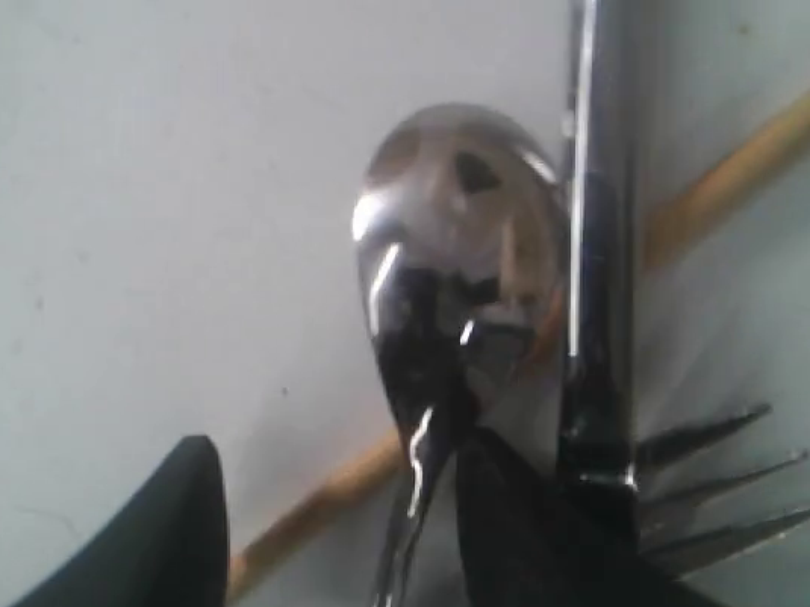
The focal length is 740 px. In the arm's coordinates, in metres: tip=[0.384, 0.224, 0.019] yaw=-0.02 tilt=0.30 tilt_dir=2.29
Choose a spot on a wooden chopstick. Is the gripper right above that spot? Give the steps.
Wooden chopstick: pixel (326, 507)
Where the gripper would land: (330, 506)
Error right in the picture ≈ 0.000 m
Error up in the picture ≈ -0.001 m
Picture right, in the arm's axes = (cos(yaw), sin(yaw)) = (cos(-0.02), sin(-0.02)) = (1.000, -0.020)
Picture up, in the arm's axes = (-sin(yaw), cos(yaw)) = (0.020, 1.000)
Move = error right · picture right + error up · picture up = 0.000 · (1.000, -0.020) + (-0.001) · (0.020, 1.000) = (0.000, -0.001) m
New position = tip + move = (0.384, 0.224) + (0.000, -0.001) = (0.384, 0.223) m
Length of the move = √(0.000² + (-0.001)²) = 0.001 m
Lined up (within 0.02 m)? 0.001 < 0.02, so yes
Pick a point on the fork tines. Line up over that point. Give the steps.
Fork tines: pixel (719, 485)
Where the gripper would land: (330, 506)
Error right in the picture ≈ 0.062 m
Error up in the picture ≈ 0.009 m
Picture right, in the arm's axes = (cos(yaw), sin(yaw)) = (cos(-0.02), sin(-0.02)) = (1.000, -0.020)
Picture up, in the arm's axes = (-sin(yaw), cos(yaw)) = (0.020, 1.000)
Move = error right · picture right + error up · picture up = 0.062 · (1.000, -0.020) + 0.009 · (0.020, 1.000) = (0.062, 0.008) m
New position = tip + move = (0.384, 0.224) + (0.062, 0.008) = (0.446, 0.232) m
Length of the move = √(0.062² + 0.008²) = 0.063 m
Lined up before moving (within 0.02 m)? 0.063 ≥ 0.02, so no
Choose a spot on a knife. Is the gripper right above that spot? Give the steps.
Knife: pixel (598, 227)
Where the gripper would land: (330, 506)
Error right in the picture ≈ 0.040 m
Error up in the picture ≈ 0.049 m
Picture right, in the arm's axes = (cos(yaw), sin(yaw)) = (cos(-0.02), sin(-0.02)) = (1.000, -0.020)
Picture up, in the arm's axes = (-sin(yaw), cos(yaw)) = (0.020, 1.000)
Move = error right · picture right + error up · picture up = 0.040 · (1.000, -0.020) + 0.049 · (0.020, 1.000) = (0.041, 0.048) m
New position = tip + move = (0.384, 0.224) + (0.041, 0.048) = (0.425, 0.272) m
Length of the move = √(0.041² + 0.048²) = 0.063 m
Lined up (within 0.02 m)? 0.063 ≥ 0.02, so no
